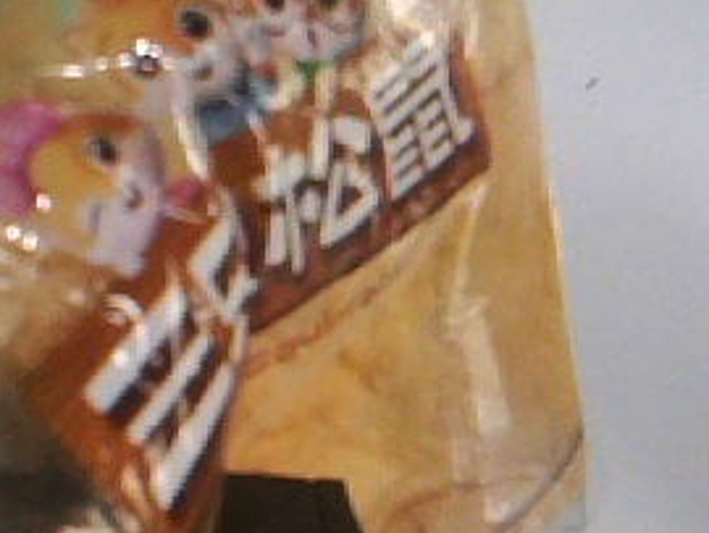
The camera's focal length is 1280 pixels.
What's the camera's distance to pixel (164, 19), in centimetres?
13.7 centimetres
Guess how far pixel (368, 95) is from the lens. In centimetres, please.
14.7 centimetres
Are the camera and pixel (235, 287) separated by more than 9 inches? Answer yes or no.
no
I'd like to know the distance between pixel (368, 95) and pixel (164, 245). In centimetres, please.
4.3 centimetres
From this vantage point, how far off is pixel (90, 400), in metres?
0.098 metres
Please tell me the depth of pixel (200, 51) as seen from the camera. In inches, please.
5.3 inches
